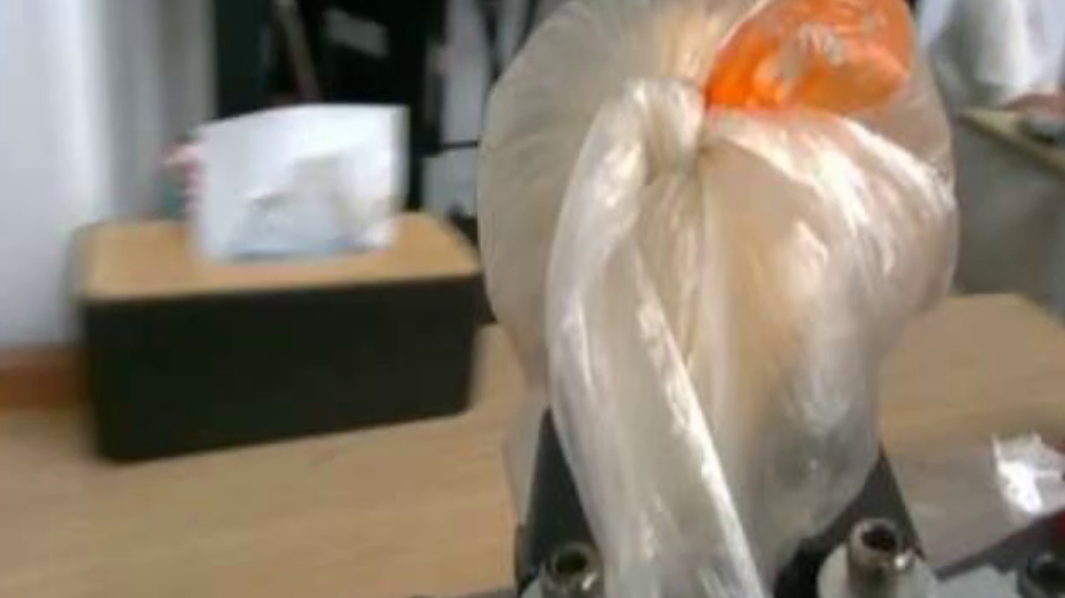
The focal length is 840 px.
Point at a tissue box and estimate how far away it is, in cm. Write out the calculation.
Location: (204, 352)
Edge pixels: (84, 342), (476, 327)
Apparent size = √((476 - 84)² + (342 - 327)²) = 392 px
Real size ≈ 22.1 cm
Distance from the camera = focal length · real size / apparent size = 840 · 22.1 / 392 = 47.4 cm
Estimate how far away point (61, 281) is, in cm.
49.4
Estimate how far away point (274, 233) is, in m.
0.511
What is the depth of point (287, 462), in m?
0.497
